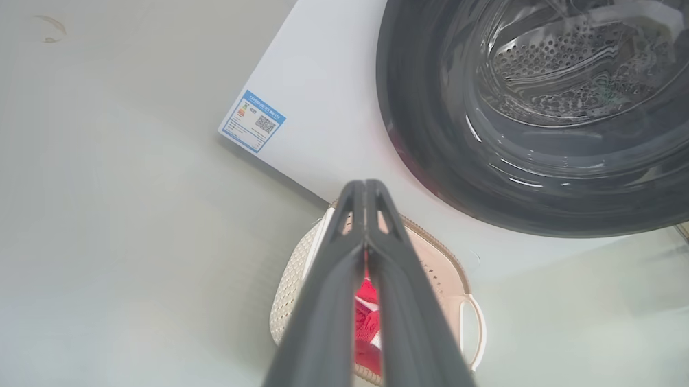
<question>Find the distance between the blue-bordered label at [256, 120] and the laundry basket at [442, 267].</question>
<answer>I'd say 38.3 centimetres.</answer>
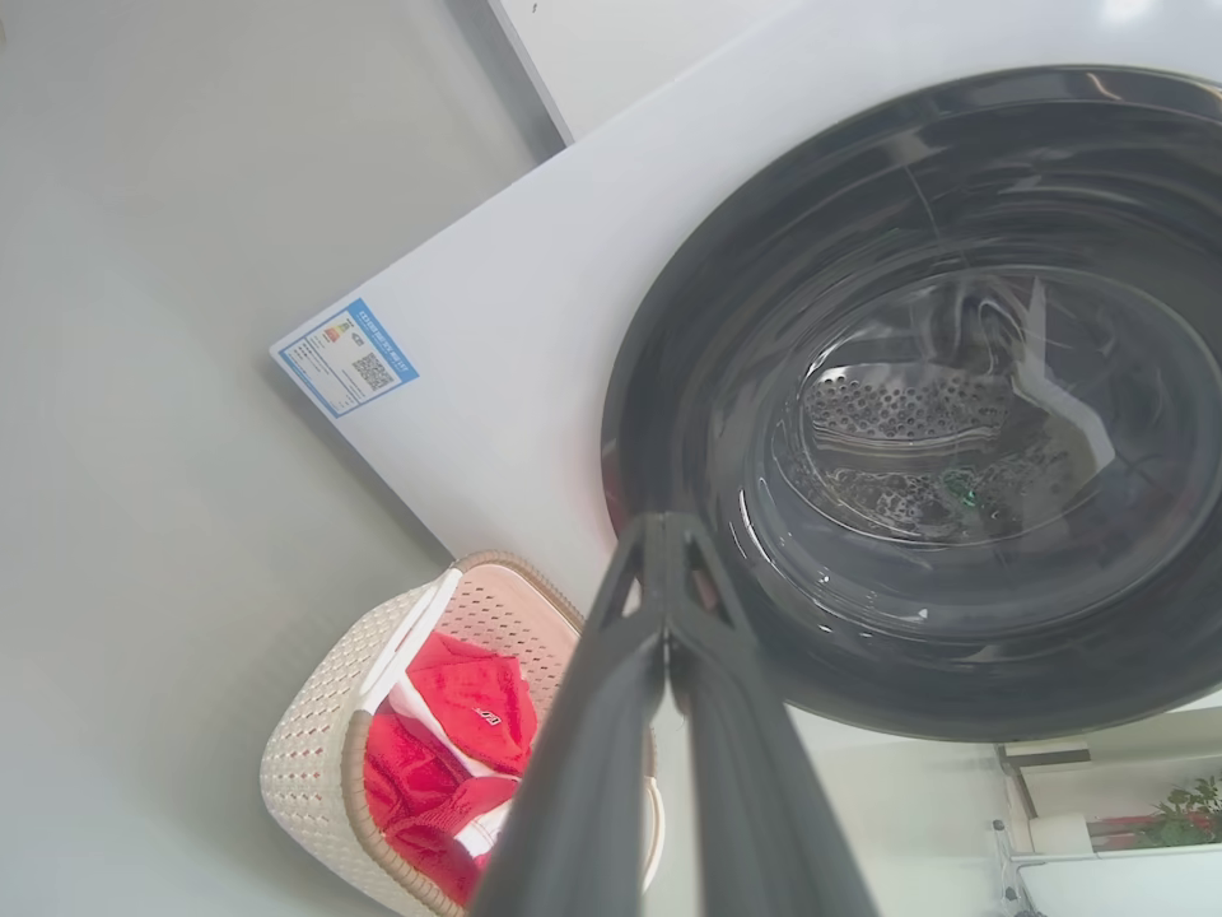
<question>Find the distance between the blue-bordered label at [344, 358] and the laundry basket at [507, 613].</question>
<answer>I'd say 23.7 centimetres.</answer>
